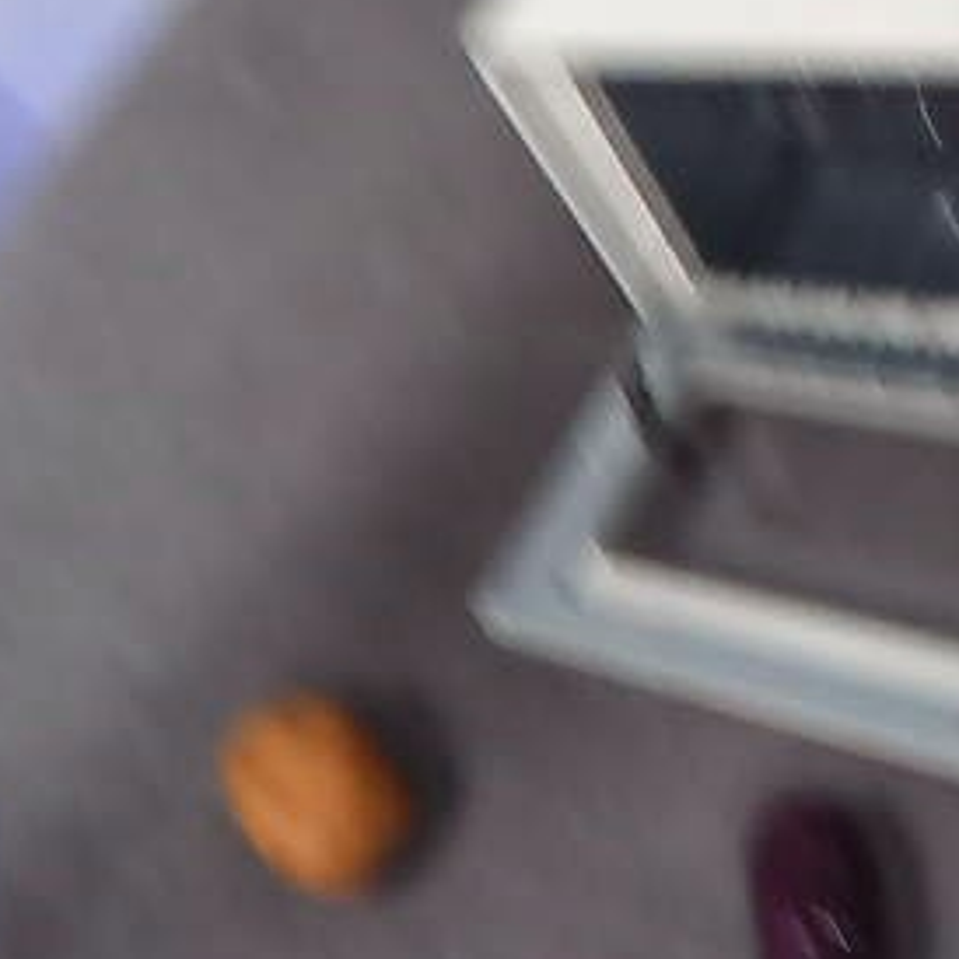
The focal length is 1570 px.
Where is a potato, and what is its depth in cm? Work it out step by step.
Position in the image: (316, 792)
Edge pixels: (257, 708), (373, 883)
Size in the image = √((373 - 257)² + (883 - 708)²) = 210 px
True size ≈ 8.4 cm
Distance = focal length × true size / size in the image = 1570 × 8.4 / 210 = 62.8 cm
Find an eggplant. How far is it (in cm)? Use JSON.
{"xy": [813, 880], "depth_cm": 51.2}
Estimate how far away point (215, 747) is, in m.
0.694
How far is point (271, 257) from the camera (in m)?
0.862
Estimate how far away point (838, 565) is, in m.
0.611
